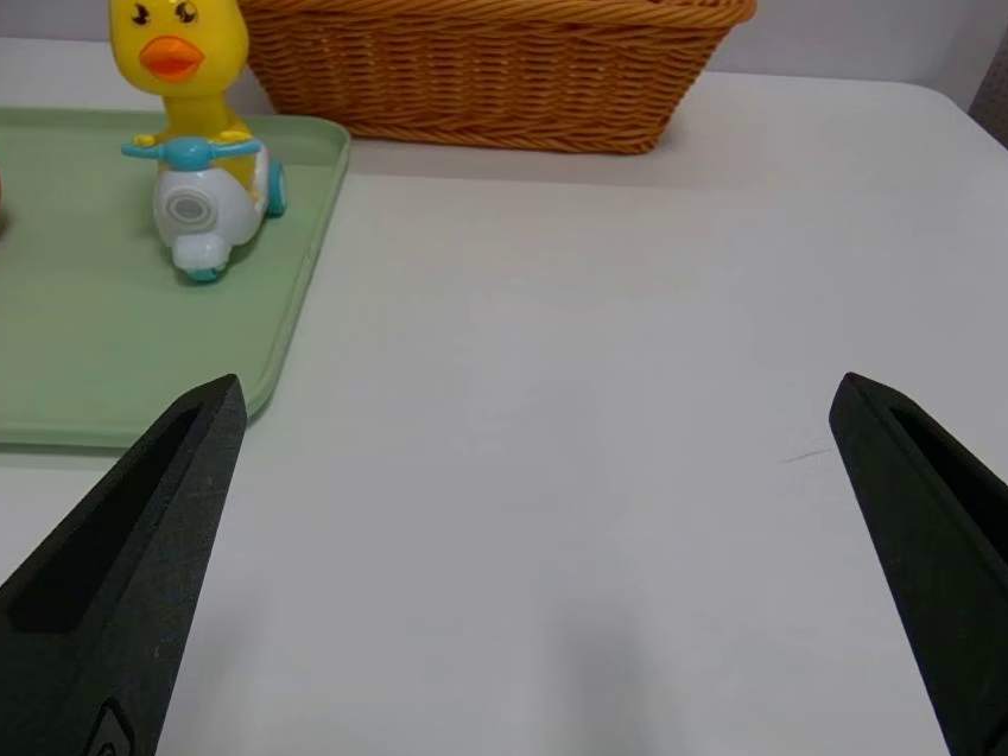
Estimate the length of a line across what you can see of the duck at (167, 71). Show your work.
Real span ≈ 4.5 cm
Edges: (120, 73), (241, 70)
Span in pixels = sqrt((241 - 120)^2 + (73 - 70)^2) = 121 px
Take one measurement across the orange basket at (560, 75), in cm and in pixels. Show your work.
Real span ≈ 23.9 cm
Edges: (258, 77), (696, 77)
Span in pixels = 696 - 258 = 438 px
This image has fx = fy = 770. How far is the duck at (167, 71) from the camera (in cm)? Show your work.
Depth = focal length * real span / span in pixels = 770 * 4.5 / 121 = 28.6 cm
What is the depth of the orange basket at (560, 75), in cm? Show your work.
Depth = focal length * real span / span in pixels = 770 * 23.9 / 438 = 42.0 cm
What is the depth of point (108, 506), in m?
0.089
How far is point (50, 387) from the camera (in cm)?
28.0
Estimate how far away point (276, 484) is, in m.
0.252
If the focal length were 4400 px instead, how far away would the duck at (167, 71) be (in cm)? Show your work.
Depth = focal length * real span / span in pixels = 4400 * 4.5 / 121 = 163.6 cm
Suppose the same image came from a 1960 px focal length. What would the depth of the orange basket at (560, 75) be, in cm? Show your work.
Depth = focal length * real span / span in pixels = 1960 * 23.9 / 438 = 106.9 cm
